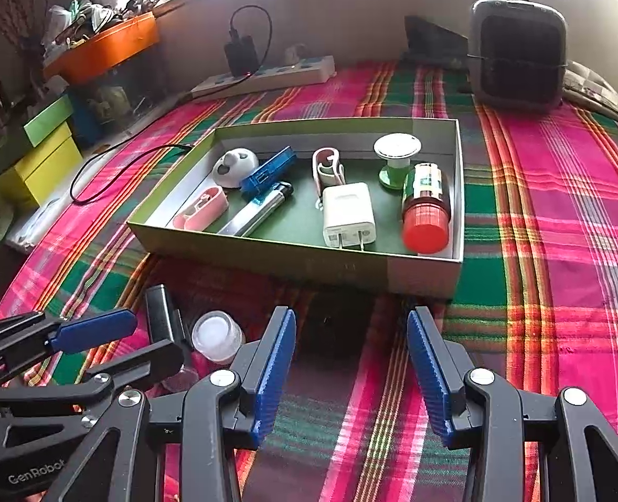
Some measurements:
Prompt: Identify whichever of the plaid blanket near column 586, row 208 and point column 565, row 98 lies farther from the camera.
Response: Point column 565, row 98.

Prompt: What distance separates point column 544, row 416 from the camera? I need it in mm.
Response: 58mm.

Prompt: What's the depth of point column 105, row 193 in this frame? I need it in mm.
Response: 371mm.

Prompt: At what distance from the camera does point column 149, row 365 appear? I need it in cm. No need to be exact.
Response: 13cm.

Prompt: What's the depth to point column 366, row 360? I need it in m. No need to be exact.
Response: 0.16m.

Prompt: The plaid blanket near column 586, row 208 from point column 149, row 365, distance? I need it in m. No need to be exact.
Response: 0.30m.

